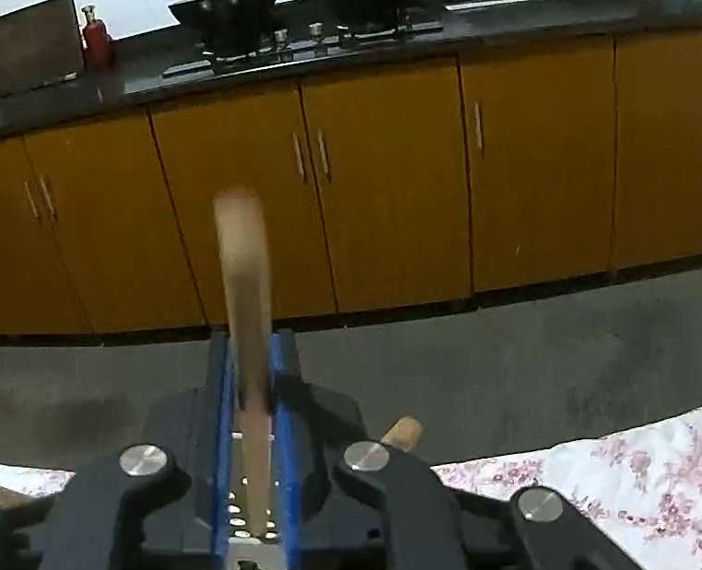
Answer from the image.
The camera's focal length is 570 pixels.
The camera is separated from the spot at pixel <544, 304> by 1.58 m.
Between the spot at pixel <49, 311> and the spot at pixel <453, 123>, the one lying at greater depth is the spot at pixel <49, 311>.
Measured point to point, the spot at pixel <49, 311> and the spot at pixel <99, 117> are 0.69 m apart.
